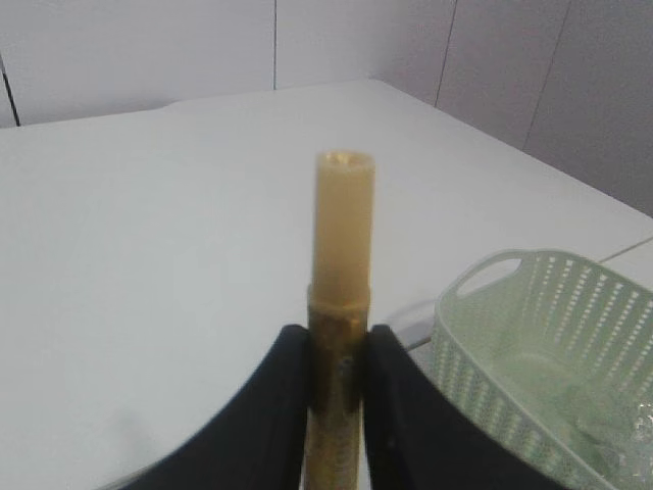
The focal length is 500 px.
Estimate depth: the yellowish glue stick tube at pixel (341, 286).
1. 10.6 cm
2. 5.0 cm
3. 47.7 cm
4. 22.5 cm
1
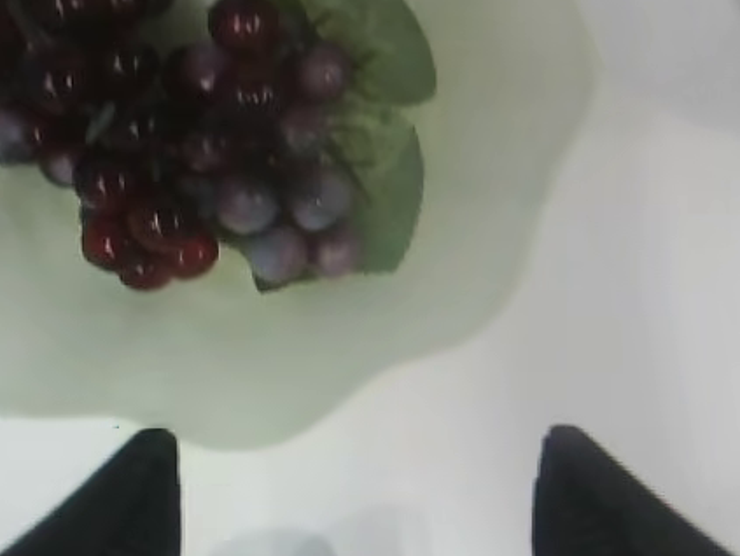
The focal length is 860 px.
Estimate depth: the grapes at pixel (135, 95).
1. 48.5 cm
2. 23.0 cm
2
